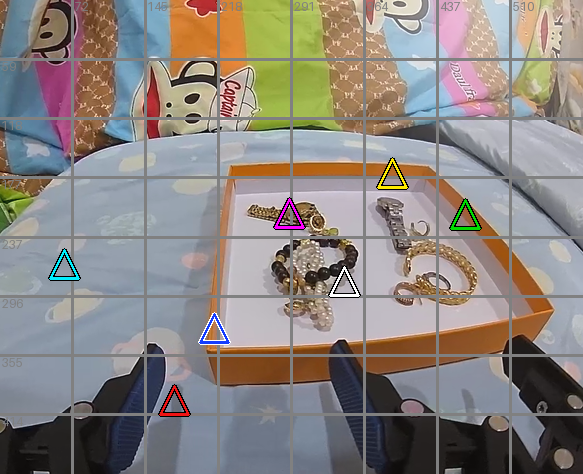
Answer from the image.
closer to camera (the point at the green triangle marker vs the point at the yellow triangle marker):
point at the green triangle marker
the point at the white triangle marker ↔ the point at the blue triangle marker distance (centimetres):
9.7
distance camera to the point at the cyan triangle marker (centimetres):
21.3
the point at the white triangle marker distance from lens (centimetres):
21.0
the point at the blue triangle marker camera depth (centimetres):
14.8
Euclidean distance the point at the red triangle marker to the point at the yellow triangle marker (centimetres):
28.6
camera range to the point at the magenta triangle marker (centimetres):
26.4
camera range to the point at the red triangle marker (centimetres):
13.4
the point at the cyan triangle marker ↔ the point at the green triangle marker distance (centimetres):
34.7
